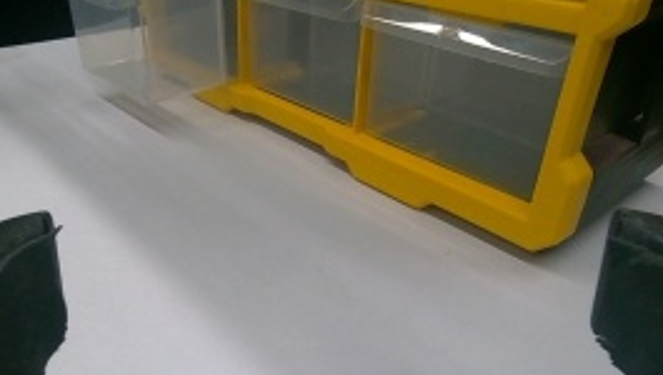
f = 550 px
In this photo, does the surface at (399, 223) lie less than 49 cm from the point the shot was taken from? Return a boolean.
Answer:
True
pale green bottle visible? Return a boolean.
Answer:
False
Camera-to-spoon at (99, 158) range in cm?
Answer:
No spoon in view
Find any drawer. Give the pixel, then the depth in cm.
Answer:
(133, 16), 34.3 cm
I'd like the distance from the camera to the surface at (389, 111). [cm]
Answer:
32.3 cm
